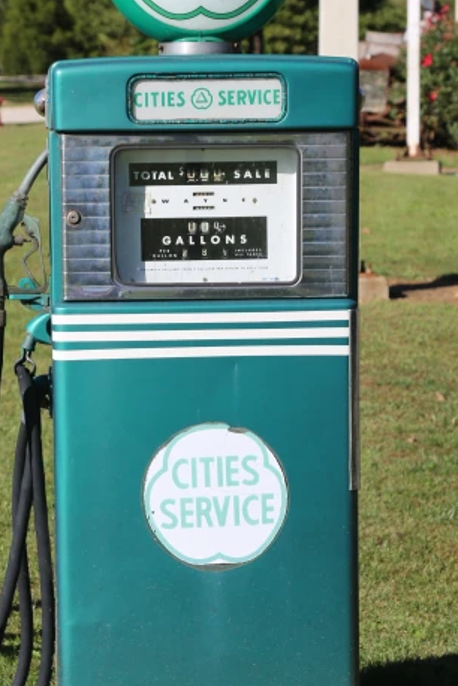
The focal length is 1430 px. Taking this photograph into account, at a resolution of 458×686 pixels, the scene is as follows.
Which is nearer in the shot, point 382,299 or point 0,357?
point 0,357

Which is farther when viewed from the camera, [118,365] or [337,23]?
[337,23]

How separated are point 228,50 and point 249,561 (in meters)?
1.12

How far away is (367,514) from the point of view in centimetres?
547

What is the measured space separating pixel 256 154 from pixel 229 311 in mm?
333

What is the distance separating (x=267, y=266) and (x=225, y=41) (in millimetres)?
539

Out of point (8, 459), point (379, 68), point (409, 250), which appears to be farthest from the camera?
point (379, 68)

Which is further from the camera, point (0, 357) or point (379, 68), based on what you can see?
point (379, 68)

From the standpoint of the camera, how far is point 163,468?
304cm

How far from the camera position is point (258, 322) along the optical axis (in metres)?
3.01

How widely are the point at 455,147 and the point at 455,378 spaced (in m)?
11.6

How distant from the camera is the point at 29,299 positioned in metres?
3.40

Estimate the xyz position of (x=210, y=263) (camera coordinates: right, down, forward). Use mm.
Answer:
(-39, -167, 3013)

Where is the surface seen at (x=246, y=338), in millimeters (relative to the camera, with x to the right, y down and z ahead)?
(36, -9, 3014)

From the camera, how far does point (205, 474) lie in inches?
120

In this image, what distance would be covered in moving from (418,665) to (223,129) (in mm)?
1905

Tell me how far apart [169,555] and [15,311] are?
6634 millimetres

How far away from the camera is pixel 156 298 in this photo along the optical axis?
300cm

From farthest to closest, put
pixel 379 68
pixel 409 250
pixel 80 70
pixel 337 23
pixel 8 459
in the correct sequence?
1. pixel 379 68
2. pixel 409 250
3. pixel 337 23
4. pixel 8 459
5. pixel 80 70

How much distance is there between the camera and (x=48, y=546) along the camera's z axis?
322 cm

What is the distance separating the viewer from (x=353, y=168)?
304 centimetres

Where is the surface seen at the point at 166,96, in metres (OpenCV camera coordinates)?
(-0.13, -0.50, 2.93)

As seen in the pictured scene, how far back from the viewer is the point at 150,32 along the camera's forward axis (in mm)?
3205
